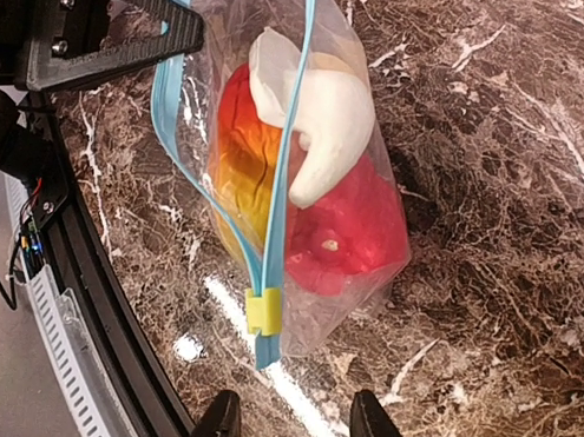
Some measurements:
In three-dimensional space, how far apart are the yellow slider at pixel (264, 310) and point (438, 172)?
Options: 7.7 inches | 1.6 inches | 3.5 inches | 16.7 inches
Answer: 7.7 inches
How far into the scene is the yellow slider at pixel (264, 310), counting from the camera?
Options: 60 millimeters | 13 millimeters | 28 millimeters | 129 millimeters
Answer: 129 millimeters
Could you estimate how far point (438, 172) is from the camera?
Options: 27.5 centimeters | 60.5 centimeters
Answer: 27.5 centimeters
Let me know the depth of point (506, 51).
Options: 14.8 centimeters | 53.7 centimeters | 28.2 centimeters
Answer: 28.2 centimeters
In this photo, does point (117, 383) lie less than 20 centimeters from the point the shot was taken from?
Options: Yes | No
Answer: No
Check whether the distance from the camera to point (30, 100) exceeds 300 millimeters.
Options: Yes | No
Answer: Yes
